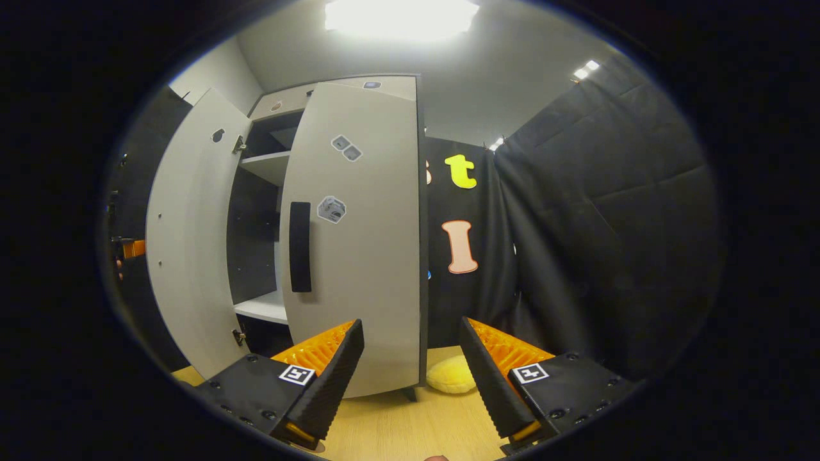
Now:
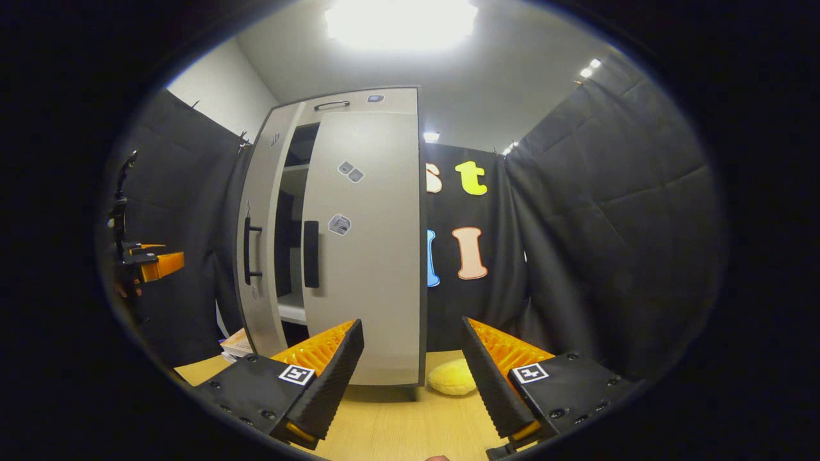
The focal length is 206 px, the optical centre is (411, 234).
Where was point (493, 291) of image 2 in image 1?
[483, 285]
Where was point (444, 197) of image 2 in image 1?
[433, 190]
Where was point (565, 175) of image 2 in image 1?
[557, 170]
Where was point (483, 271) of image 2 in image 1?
[473, 265]
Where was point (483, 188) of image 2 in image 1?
[472, 181]
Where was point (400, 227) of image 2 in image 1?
[400, 215]
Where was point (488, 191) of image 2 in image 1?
[477, 185]
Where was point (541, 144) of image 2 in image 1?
[532, 139]
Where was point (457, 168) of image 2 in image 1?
[447, 161]
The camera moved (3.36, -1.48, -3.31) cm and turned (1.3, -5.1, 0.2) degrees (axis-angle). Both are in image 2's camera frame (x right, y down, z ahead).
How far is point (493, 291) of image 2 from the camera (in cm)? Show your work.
Same point in image 1: (483, 285)
Lens distortion: too large to triangulate
Estimated depth ≈ 99.0 cm
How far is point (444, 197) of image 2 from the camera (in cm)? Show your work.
Same point in image 1: (433, 190)
Lens distortion: small
Corrected for the turn = (433, 190) rotated by (-1.3, 5.1, -0.2) degrees = (451, 194)
Shift in x = 451 - 444 = 7 px, too small to triangulate
Estimated depth ≈ 108.8 cm
